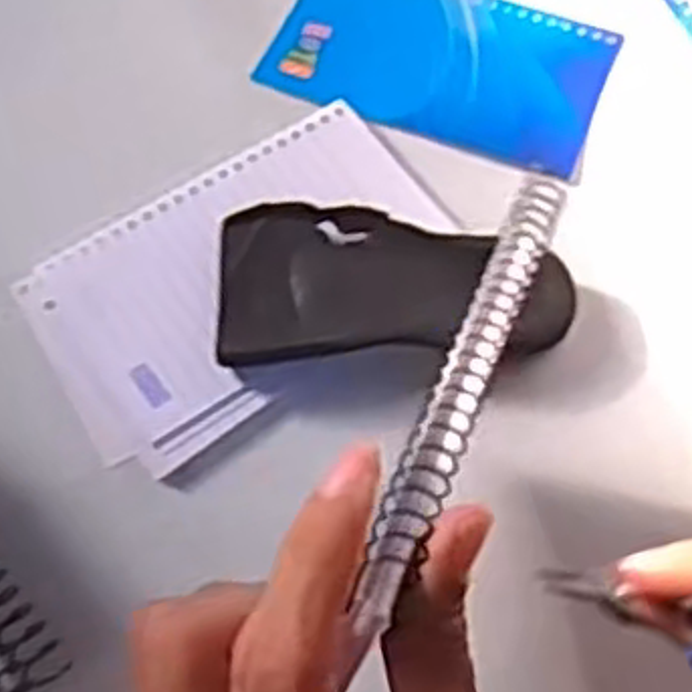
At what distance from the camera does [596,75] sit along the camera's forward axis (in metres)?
0.484

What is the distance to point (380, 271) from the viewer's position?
428 millimetres

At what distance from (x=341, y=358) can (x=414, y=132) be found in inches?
4.01

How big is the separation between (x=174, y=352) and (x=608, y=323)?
14.9 cm

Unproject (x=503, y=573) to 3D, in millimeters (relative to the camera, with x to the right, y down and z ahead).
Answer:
(49, 70, 393)

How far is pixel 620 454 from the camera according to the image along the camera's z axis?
411 mm

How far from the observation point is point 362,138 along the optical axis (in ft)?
1.521

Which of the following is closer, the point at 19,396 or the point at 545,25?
the point at 19,396

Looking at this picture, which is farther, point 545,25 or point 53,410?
point 545,25

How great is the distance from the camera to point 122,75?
0.482 m

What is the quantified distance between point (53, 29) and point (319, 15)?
106 millimetres

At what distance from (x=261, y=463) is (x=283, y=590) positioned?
18.6cm

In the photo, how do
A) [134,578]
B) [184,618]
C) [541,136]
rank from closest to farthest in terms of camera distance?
[184,618], [134,578], [541,136]

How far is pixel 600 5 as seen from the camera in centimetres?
50.2

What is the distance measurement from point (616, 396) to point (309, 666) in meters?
0.224

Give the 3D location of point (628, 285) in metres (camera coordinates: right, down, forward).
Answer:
(0.100, -0.021, 0.441)

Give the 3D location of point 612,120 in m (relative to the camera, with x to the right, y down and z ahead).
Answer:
(0.101, -0.086, 0.469)

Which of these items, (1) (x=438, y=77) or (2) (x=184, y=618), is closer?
(2) (x=184, y=618)

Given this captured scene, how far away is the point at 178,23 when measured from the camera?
0.494 m

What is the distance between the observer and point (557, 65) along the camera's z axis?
489mm

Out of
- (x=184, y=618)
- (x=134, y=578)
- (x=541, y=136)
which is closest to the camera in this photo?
(x=184, y=618)

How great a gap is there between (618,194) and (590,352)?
6.6cm

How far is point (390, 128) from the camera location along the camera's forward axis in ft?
1.540
